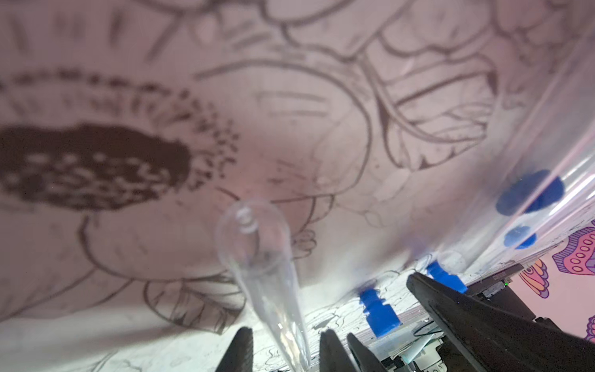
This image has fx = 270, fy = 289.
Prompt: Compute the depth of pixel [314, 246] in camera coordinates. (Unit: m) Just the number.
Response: 0.081

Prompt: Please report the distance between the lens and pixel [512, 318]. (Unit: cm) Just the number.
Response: 11.1

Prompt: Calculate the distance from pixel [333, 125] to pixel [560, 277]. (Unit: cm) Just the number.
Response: 81.1

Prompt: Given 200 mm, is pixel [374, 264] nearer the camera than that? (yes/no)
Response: yes

